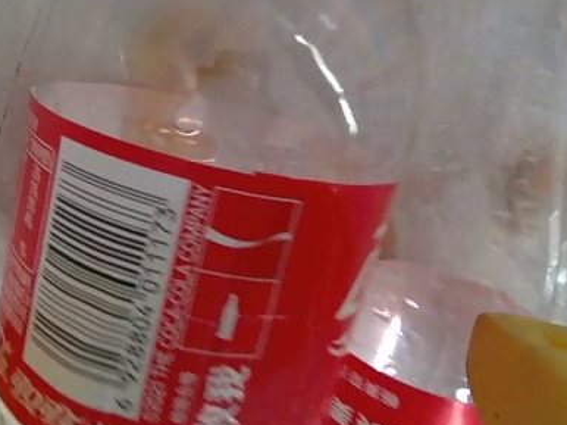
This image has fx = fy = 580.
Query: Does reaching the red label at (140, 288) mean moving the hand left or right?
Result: Left.
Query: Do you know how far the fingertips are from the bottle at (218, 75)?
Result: 6.0 cm.
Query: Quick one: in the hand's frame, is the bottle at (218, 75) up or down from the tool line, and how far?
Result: 2.6 cm up.
